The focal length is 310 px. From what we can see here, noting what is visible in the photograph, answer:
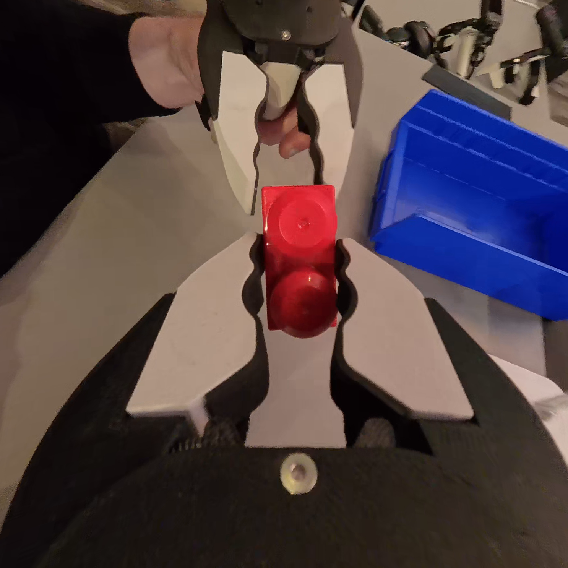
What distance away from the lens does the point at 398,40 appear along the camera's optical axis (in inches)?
25.41

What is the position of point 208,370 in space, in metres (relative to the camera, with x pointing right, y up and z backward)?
(-0.017, -0.019, -0.074)

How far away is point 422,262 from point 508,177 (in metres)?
0.223

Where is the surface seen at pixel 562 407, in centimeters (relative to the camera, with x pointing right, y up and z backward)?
(27.9, -12.0, -30.7)

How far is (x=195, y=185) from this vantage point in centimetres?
36.3

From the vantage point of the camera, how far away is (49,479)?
0.058m

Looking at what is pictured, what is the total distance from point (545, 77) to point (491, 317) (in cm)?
97.7

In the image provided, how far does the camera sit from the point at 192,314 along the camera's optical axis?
8.9 cm

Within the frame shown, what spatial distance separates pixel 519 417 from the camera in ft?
0.207

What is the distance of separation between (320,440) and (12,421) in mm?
247

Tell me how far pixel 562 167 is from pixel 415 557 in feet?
1.800

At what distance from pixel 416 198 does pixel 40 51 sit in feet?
1.441

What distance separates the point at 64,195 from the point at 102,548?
36.5 cm

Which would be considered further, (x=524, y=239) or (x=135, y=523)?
(x=524, y=239)

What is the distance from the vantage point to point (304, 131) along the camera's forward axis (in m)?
0.209

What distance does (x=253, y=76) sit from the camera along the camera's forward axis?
0.558 ft

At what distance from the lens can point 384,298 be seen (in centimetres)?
9.2

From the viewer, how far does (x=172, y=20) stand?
240mm

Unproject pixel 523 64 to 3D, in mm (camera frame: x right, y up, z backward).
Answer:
(590, 545, -679)
